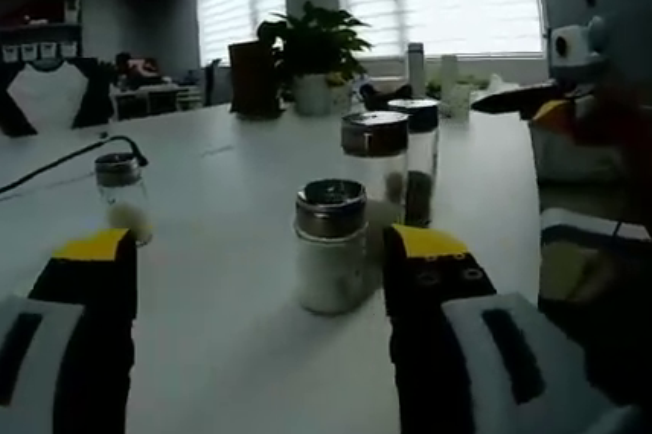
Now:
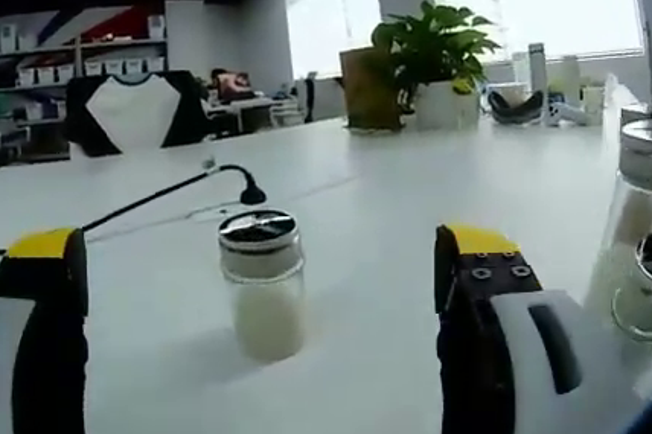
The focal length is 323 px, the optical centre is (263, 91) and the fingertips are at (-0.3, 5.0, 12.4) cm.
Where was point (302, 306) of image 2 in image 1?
[153, 215]
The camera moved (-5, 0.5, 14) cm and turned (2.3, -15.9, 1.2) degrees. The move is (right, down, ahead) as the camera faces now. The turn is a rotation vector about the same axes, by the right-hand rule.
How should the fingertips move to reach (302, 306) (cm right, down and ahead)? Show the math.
In image 1: (153, 215)
Lens distortion: too large to triangulate
Depth by eye ≈ 15.7 cm
Right of the camera ≈ 2.3 cm
Down from the camera ≈ 12.6 cm
Offset = (right, down, depth) − fingertips = (2.3, 12.6, 15.7) − (-0.3, 5.0, 12.4) = (2.6, 7.6, 3.3) cm
Is that point where the fingertips would close? no
